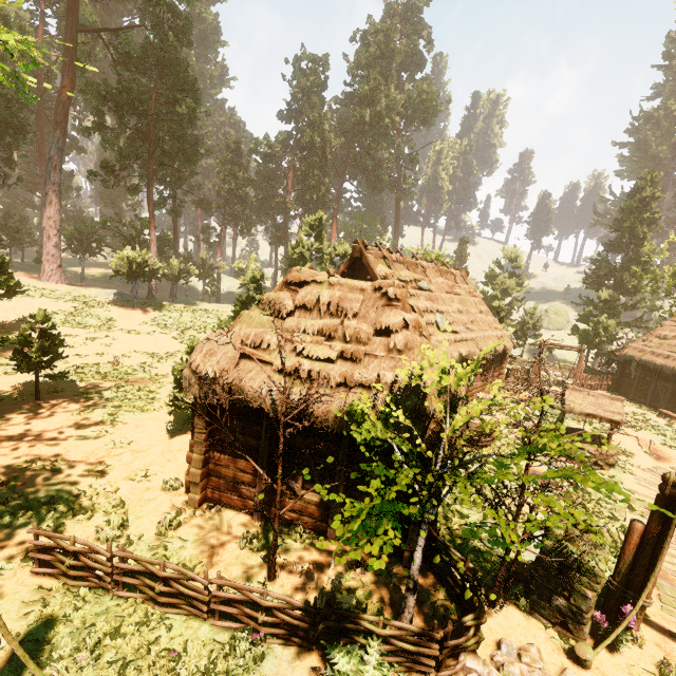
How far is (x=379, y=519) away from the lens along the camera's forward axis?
4.48 metres

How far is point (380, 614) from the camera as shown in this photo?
6.44 meters

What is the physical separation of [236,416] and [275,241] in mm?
47528

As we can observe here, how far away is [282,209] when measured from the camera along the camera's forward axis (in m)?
51.1

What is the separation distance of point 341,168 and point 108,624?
216ft

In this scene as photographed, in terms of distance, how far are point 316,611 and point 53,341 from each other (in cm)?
1411

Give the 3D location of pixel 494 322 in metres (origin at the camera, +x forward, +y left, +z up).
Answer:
(22.97, -10.66, 1.04)

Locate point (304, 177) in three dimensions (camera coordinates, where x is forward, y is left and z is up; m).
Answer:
(52.00, 5.12, 24.62)

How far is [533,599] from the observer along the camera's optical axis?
23.2ft

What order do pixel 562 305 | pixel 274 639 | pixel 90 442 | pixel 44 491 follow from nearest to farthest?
pixel 274 639
pixel 44 491
pixel 90 442
pixel 562 305

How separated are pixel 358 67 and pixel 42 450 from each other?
6156 centimetres

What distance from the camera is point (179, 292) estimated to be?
57.3 meters

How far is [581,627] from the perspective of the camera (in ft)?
21.6

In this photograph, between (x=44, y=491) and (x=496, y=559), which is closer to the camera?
(x=496, y=559)

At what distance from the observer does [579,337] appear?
33.4 meters

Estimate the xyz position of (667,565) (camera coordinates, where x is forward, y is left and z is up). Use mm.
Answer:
(9172, -8928, -6177)

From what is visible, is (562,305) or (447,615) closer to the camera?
(447,615)

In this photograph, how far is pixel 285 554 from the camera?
7.93 meters

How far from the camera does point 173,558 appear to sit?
7.45 m

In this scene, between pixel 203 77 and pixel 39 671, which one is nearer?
pixel 39 671

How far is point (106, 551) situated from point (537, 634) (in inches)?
336

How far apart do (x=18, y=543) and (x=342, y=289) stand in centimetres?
938

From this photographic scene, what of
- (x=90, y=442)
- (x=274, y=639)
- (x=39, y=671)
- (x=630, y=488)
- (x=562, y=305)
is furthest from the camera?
(x=562, y=305)
